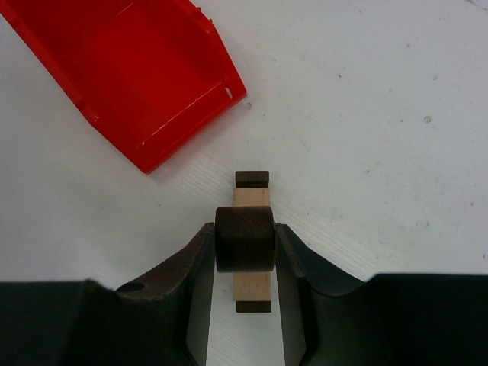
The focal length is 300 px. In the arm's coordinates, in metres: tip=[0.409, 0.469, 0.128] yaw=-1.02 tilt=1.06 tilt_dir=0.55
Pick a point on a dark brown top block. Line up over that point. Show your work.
Dark brown top block: at (244, 248)
Going straight down, the gripper lands at: (247, 224)
Error right in the image ≈ -0.001 m
Error up in the image ≈ -0.012 m
Image right, in the arm's axes = (cos(yaw), sin(yaw)) = (cos(-1.02), sin(-1.02)) = (0.523, -0.852)
Image up, in the arm's axes = (-sin(yaw), cos(yaw)) = (0.852, 0.523)
Move = error right · image right + error up · image up = -0.001 · (0.523, -0.852) + (-0.012) · (0.852, 0.523) = (-0.011, -0.005) m
Target = tip + move = (0.409, 0.469) + (-0.011, -0.005) = (0.398, 0.464) m
Distance to move = √((-0.011)² + (-0.005)²) = 0.012 m
Lined up to begin with (within 0.02 m)? 0.012 < 0.02, so yes
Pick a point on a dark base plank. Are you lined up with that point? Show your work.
Dark base plank: at (252, 179)
Going straight down, the gripper lands at: (247, 224)
Error right in the image ≈ 0.003 m
Error up in the image ≈ 0.044 m
Image right, in the arm's axes = (cos(yaw), sin(yaw)) = (cos(-1.02), sin(-1.02)) = (0.523, -0.852)
Image up, in the arm's axes = (-sin(yaw), cos(yaw)) = (0.852, 0.523)
Move = error right · image right + error up · image up = 0.003 · (0.523, -0.852) + 0.044 · (0.852, 0.523) = (0.039, 0.020) m
Target = tip + move = (0.409, 0.469) + (0.039, 0.020) = (0.448, 0.489) m
Distance to move = √(0.039² + 0.020²) = 0.044 m
Lined up (within 0.02 m)? 0.044 ≥ 0.02, so no
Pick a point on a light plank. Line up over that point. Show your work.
Light plank: at (252, 286)
Going straight down, the gripper lands at: (247, 224)
Error right in the image ≈ 0.003 m
Error up in the image ≈ -0.043 m
Image right, in the arm's axes = (cos(yaw), sin(yaw)) = (cos(-1.02), sin(-1.02)) = (0.523, -0.852)
Image up, in the arm's axes = (-sin(yaw), cos(yaw)) = (0.852, 0.523)
Move = error right · image right + error up · image up = 0.003 · (0.523, -0.852) + (-0.043) · (0.852, 0.523) = (-0.035, -0.025) m
Target = tip + move = (0.409, 0.469) + (-0.035, -0.025) = (0.374, 0.444) m
Distance to move = √((-0.035)² + (-0.025)²) = 0.043 m
Lined up to begin with (within 0.02 m)? 0.043 ≥ 0.02, so no
